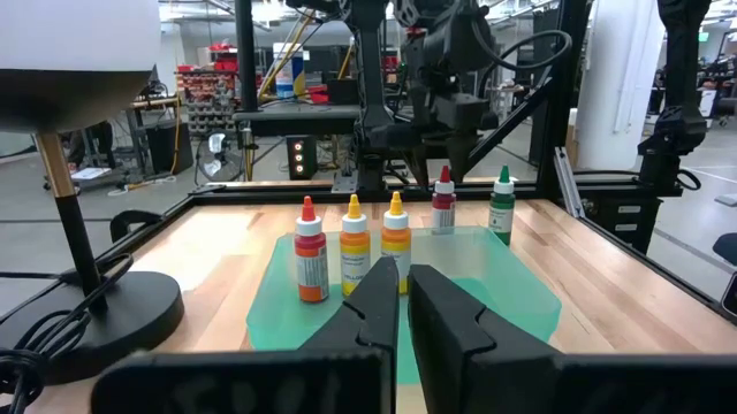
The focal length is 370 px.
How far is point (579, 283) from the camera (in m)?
0.48
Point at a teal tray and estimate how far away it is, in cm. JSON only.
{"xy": [472, 258], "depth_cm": 49.2}
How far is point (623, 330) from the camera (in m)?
0.40
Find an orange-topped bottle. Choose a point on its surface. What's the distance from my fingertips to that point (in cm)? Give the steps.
Where the fingertips would meet: at (406, 276), depth ≈ 11.0 cm
Orange-topped bottle: at (311, 248), depth ≈ 42.3 cm
Forward = object depth − fingertip depth = 42.3 − 11.0 = 31.3 cm
Right of the fingertips ≈ -7.8 cm
Down from the fingertips ≈ 2.4 cm
Total distance = √(forward² + right² + down²) = √(31.3² + (-7.8)² + 2.4²) = 32.3 cm
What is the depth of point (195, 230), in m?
0.66
